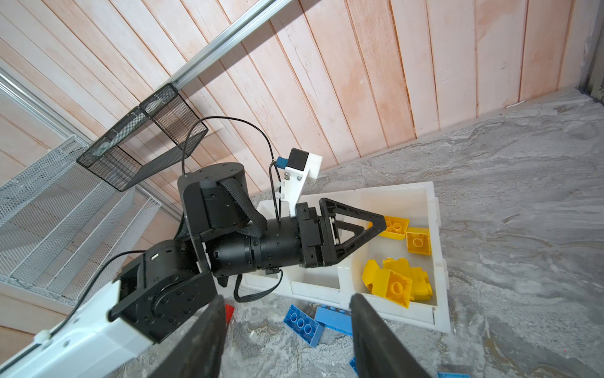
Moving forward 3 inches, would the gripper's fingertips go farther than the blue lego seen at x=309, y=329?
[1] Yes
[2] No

2

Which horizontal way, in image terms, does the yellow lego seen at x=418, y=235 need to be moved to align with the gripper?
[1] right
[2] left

2

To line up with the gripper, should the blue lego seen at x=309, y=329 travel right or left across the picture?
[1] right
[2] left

2

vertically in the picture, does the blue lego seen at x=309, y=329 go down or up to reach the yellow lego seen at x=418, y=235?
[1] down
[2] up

2

